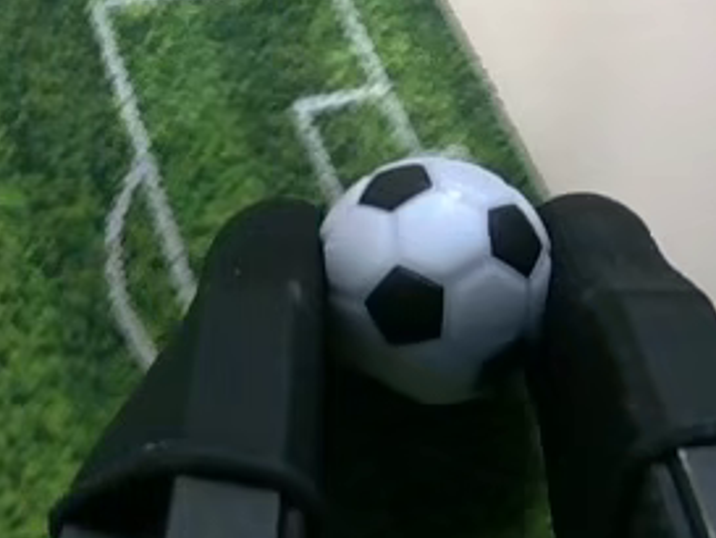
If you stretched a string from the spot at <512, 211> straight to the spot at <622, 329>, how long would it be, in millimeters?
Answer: 17
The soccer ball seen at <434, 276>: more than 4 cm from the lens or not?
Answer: Yes
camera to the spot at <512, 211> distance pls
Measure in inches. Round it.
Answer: 3
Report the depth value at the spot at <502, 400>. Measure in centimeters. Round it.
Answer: 11
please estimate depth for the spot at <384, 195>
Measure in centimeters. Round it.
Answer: 9
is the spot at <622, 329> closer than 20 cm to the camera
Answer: Yes
